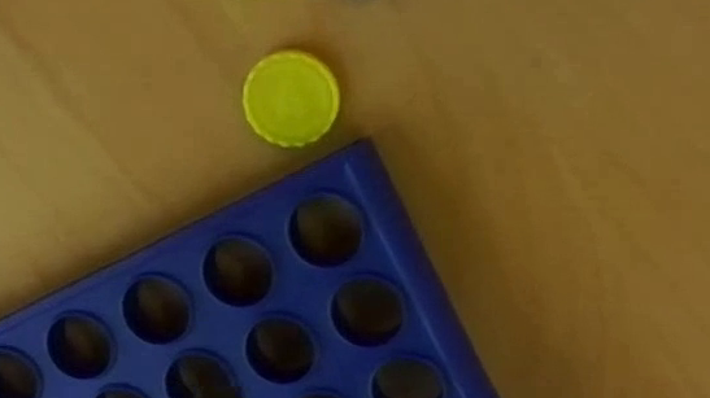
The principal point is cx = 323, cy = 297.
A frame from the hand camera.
how far is the yellow disc from the camera along each axis (x right, y up, z forward)? give three numbers in mm. Answer: -11, 66, 313
